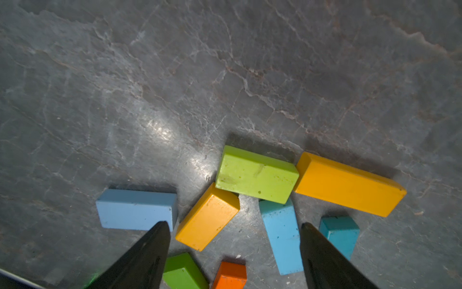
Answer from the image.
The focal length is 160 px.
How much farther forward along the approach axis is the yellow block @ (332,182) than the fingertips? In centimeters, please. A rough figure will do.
Around 4 centimeters.
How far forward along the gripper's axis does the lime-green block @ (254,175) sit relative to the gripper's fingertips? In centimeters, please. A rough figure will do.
Around 4 centimeters.
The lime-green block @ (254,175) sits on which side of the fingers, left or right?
Right.
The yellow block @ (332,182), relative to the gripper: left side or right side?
Right.
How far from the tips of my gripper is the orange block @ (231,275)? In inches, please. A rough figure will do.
Around 4 inches.
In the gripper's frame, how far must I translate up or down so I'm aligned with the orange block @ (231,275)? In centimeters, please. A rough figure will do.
Down: 11 centimeters.
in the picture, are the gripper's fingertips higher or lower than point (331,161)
Lower.
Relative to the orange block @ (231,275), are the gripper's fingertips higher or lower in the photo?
Higher.
